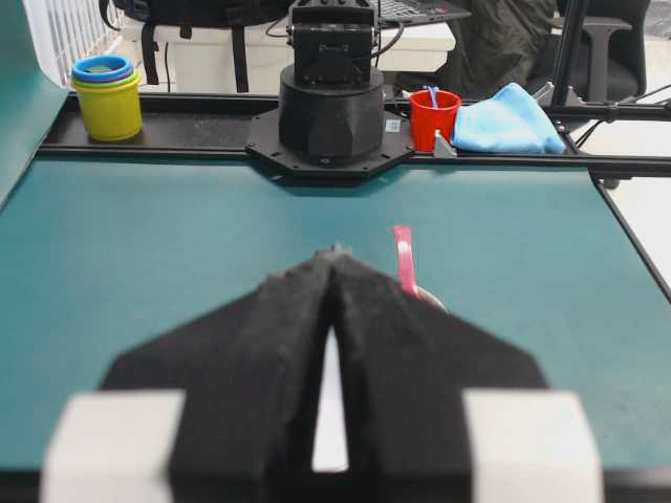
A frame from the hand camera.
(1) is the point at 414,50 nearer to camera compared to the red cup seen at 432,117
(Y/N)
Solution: N
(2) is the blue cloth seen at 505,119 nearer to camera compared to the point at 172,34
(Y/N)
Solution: Y
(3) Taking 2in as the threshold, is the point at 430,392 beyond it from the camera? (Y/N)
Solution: Y
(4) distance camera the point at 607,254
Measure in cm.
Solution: 60.7cm from the camera.
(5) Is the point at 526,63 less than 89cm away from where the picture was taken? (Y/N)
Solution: N
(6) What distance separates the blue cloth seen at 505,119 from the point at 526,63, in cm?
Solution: Best guess: 100.9cm.
